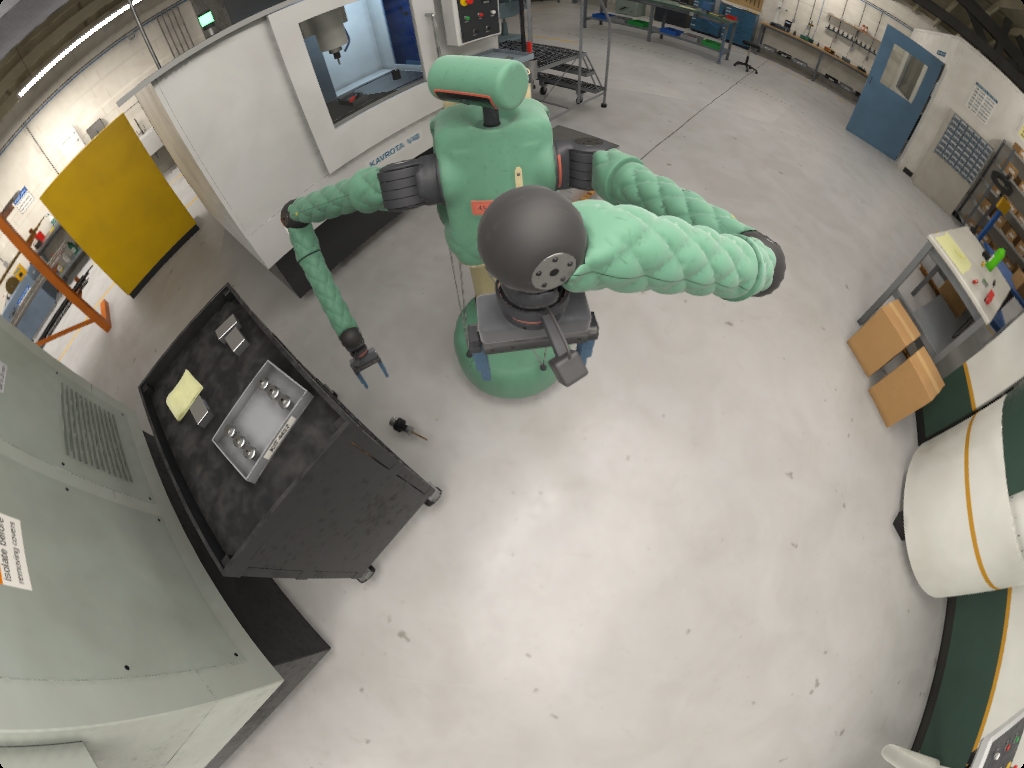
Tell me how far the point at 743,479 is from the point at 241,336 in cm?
199.3

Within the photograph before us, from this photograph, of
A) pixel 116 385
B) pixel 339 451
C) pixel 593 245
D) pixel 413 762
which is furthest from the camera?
pixel 116 385

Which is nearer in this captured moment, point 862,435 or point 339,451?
point 339,451

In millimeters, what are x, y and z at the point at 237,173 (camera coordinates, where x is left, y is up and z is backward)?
(1123, 861, -1123)

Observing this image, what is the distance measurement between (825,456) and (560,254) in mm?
2047

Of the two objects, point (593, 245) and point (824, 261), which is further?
point (824, 261)

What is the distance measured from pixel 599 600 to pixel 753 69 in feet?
26.35

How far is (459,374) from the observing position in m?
1.80

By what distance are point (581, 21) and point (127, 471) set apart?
388.5cm

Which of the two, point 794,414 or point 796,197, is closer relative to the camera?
point 794,414

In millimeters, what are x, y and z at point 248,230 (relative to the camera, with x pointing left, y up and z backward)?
(1167, 680, -1329)

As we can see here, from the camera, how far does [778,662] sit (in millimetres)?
1088

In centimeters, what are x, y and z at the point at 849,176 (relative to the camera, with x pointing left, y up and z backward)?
(-385.2, 236.8, -271.1)

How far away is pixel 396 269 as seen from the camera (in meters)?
2.13

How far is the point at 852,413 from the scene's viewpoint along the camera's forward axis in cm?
157.0

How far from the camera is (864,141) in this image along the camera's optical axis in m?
3.34

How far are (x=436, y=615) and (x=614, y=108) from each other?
4.28 metres

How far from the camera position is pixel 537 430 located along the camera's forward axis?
65.19 inches

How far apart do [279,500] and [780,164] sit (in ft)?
14.39

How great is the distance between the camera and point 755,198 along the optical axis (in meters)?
2.38

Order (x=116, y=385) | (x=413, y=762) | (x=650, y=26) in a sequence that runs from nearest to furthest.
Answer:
(x=413, y=762), (x=116, y=385), (x=650, y=26)

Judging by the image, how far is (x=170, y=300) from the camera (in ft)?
7.44

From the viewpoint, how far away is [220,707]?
0.52 m
